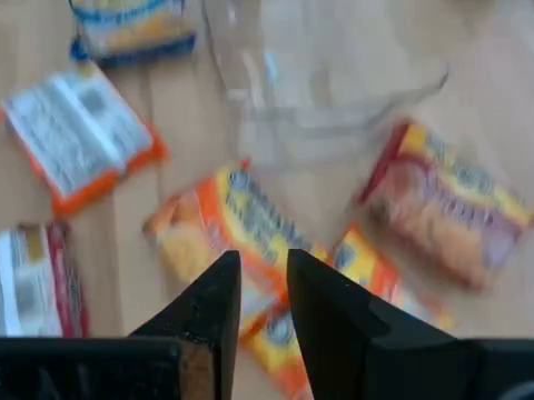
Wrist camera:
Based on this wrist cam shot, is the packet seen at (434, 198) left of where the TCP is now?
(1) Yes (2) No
(2)
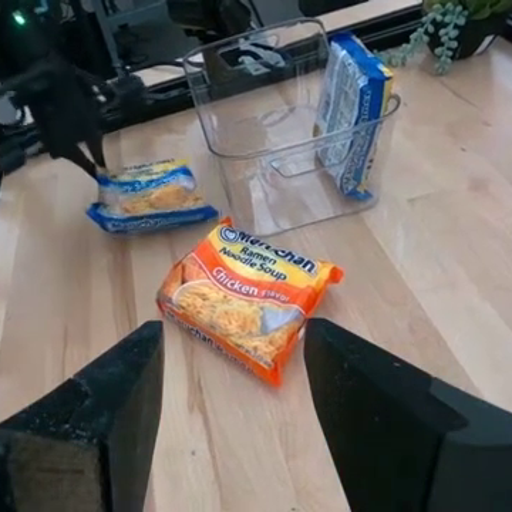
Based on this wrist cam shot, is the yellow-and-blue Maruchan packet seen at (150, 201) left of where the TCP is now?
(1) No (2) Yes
(2)
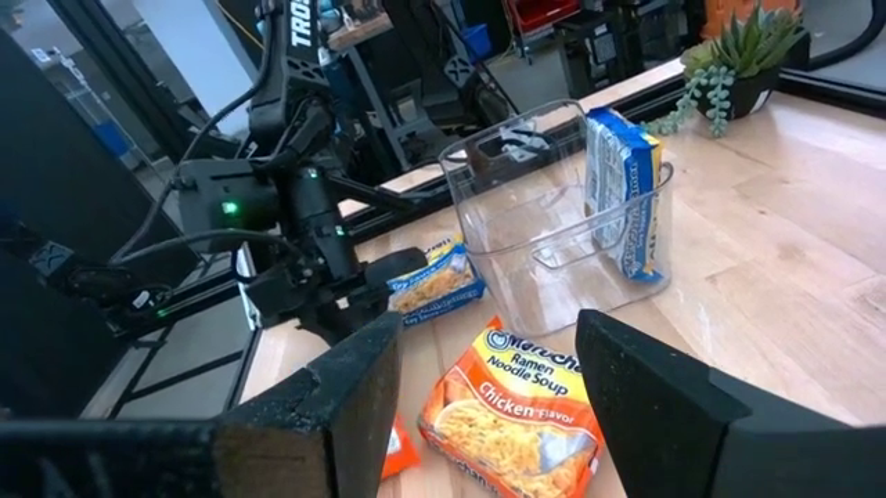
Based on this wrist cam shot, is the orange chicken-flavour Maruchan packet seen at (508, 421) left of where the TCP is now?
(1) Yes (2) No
(2)
